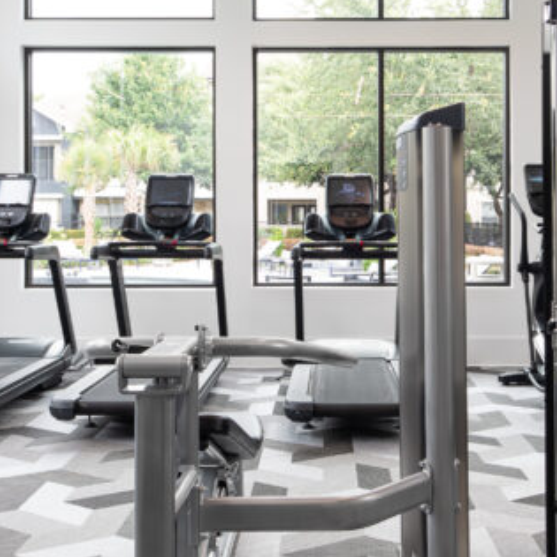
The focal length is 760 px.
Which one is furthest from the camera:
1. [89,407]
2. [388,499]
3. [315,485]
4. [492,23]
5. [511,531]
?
[492,23]

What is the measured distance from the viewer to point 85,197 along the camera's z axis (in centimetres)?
689

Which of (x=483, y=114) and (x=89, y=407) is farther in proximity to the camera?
(x=483, y=114)

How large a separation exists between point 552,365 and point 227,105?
4.94 meters

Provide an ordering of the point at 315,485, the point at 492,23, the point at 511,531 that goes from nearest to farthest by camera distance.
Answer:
the point at 511,531
the point at 315,485
the point at 492,23

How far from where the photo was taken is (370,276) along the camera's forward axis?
6.63 metres

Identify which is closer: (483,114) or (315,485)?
(315,485)

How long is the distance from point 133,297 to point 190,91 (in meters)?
1.86

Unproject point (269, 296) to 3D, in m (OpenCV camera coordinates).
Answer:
(-0.05, 0.15, 6.68)

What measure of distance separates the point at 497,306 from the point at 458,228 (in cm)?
443

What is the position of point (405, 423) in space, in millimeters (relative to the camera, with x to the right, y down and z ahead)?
(407, 455, 2371)

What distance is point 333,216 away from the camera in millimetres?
5581

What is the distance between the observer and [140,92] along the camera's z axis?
6.76 m

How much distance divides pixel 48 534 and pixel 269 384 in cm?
287

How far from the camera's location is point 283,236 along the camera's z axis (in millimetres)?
6738

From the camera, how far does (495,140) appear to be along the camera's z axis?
6440 millimetres

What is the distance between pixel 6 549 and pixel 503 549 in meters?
1.88

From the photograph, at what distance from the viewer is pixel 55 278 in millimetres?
5949

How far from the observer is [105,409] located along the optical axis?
450 centimetres

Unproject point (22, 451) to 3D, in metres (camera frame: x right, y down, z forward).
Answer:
(-1.36, 0.93, 4.37)

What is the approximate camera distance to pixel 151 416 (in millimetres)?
1709

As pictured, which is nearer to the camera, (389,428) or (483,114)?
(389,428)

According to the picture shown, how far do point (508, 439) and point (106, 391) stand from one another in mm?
2409
